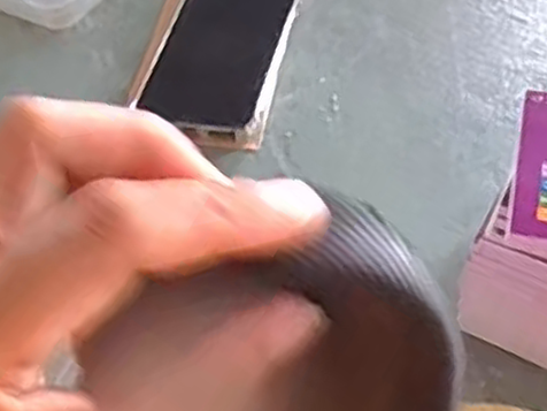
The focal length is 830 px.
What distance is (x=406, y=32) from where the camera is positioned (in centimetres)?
55.4

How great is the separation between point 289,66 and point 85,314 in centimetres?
40.6

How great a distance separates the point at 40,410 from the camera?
0.15 meters

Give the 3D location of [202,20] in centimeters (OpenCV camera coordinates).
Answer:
(-4.7, -12.4, 55.8)

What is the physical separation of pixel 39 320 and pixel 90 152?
3.7 cm

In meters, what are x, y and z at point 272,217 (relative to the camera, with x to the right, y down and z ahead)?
(0.000, 0.002, 0.161)

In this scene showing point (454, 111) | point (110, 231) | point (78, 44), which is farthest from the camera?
point (78, 44)

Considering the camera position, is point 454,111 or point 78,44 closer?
point 454,111

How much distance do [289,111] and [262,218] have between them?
36.1 cm

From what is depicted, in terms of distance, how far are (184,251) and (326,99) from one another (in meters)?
0.38

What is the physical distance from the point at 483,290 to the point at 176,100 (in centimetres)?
22.3

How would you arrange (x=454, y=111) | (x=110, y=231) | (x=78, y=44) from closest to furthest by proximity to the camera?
(x=110, y=231) < (x=454, y=111) < (x=78, y=44)

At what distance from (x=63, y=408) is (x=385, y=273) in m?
0.07

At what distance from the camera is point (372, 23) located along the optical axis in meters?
0.56

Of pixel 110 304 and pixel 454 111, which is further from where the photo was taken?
pixel 454 111

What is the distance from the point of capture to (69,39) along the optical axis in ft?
1.89

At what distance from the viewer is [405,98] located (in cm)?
51.7

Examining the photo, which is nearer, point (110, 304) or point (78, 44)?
point (110, 304)

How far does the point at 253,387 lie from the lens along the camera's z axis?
0.17 meters

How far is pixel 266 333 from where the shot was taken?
17.5 centimetres

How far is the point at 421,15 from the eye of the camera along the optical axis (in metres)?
0.56

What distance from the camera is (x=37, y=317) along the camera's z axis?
0.470ft

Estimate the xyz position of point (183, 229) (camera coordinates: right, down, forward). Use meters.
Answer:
(-0.016, 0.004, 0.151)
